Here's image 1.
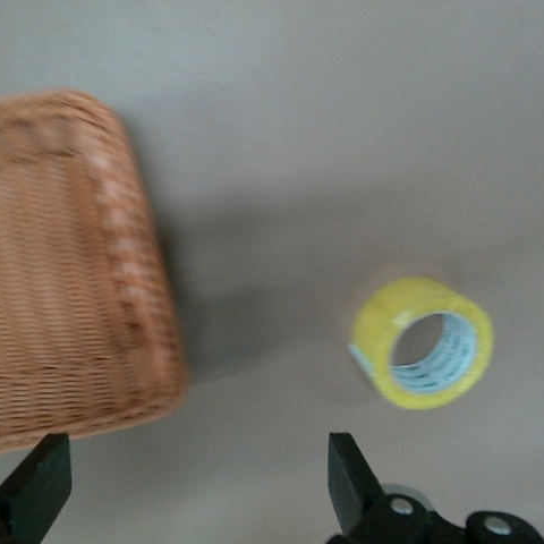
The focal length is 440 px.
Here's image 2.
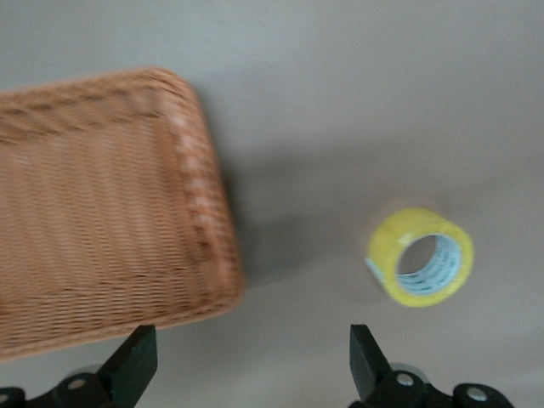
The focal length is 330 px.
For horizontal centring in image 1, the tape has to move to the left.
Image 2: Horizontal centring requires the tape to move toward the left.
